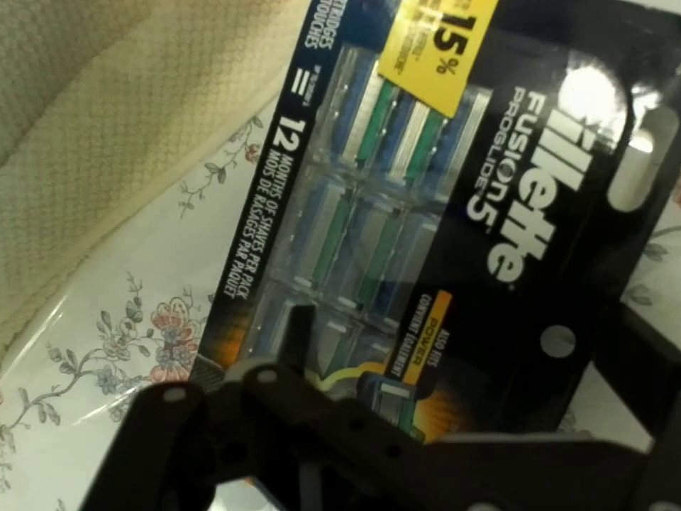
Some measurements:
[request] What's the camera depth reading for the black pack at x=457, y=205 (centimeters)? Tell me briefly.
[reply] The depth is 16.9 centimeters.
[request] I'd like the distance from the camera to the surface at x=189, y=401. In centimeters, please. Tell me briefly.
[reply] Roughly 10.5 centimeters from the viewpoint.
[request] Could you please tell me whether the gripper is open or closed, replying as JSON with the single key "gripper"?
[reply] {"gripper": "open"}
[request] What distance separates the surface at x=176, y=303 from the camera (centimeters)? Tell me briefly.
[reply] 24.0 centimeters or so.
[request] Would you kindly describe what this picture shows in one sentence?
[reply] A dark Gillette Fusion5 ProGlide pack of razor cartridges lies on a white floral-patterned surface beside a cream textured cloth, with black gripper parts in the foreground.
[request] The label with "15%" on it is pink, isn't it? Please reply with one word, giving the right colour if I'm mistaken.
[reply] Yellow
